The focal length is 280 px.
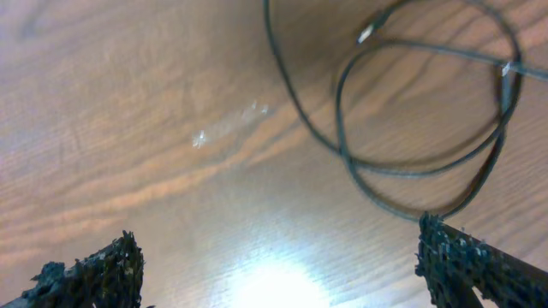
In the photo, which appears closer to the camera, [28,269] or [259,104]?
[259,104]

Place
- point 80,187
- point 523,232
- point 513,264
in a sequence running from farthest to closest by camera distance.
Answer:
point 80,187, point 523,232, point 513,264

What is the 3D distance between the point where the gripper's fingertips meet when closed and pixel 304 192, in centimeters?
17.2

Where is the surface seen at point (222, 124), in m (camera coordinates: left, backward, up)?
(0.049, -0.280, 0.029)

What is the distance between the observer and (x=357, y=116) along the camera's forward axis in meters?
0.259

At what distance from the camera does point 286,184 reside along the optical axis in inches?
10.52

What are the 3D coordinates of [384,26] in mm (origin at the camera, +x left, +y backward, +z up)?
(-106, -259, 119)

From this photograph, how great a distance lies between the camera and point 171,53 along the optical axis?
29.3 centimetres

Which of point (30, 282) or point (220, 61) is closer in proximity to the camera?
point (220, 61)

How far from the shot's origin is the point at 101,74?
1.002 ft

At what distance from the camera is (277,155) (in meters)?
0.270

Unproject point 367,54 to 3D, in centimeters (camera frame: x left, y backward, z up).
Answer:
(-9.1, -26.0, 9.3)

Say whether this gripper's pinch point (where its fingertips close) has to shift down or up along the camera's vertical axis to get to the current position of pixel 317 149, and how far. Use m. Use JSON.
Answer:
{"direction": "up", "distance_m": 0.038}

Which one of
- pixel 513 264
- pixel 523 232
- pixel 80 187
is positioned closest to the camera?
pixel 513 264

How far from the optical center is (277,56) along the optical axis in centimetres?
27.4

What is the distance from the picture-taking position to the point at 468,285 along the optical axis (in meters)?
0.064

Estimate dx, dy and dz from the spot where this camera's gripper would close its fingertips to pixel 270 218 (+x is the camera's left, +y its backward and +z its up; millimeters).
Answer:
(1, -174, -29)

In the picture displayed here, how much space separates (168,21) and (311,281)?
0.302m

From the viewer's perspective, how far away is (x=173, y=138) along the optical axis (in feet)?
0.945

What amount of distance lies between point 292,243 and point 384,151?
121mm

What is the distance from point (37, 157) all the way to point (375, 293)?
38.8 centimetres

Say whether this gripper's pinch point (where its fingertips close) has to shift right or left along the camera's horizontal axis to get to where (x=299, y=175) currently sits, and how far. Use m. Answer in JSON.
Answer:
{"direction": "right", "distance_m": 0.027}

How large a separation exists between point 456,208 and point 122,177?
327 mm

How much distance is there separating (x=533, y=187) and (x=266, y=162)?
231 millimetres

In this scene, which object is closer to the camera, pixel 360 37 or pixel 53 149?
pixel 360 37

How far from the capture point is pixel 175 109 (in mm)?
289

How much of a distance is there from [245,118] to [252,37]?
0.083 m
